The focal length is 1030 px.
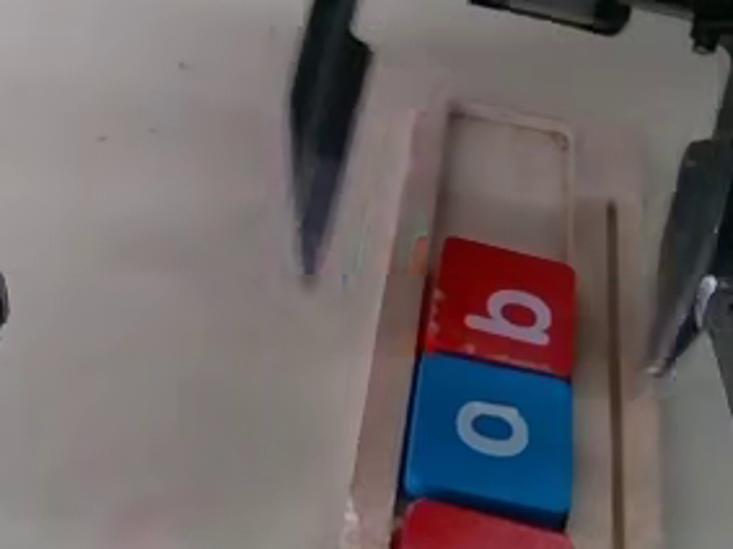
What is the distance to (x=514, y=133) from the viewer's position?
0.880 feet

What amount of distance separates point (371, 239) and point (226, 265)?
0.035 m

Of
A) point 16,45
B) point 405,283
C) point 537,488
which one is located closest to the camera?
point 537,488

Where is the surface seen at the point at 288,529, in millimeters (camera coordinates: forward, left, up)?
(187, 15, -47)

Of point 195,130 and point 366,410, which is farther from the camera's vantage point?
point 195,130

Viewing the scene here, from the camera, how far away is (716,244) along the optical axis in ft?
0.667

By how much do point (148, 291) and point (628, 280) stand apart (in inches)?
4.26

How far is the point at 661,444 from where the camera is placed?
214mm

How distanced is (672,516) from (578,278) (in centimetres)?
5.7

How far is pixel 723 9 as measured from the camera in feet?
0.665

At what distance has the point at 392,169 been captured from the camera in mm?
254

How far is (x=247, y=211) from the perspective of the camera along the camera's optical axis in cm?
23.6

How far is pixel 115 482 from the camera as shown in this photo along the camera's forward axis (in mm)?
187

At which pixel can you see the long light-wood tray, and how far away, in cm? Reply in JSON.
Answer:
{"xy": [498, 467], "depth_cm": 19.5}

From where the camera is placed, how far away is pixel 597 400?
0.702 ft

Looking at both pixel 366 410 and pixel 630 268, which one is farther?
pixel 630 268

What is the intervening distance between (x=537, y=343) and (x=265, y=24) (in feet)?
0.417

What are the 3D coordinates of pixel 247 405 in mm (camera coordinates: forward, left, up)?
(203, 24, -26)
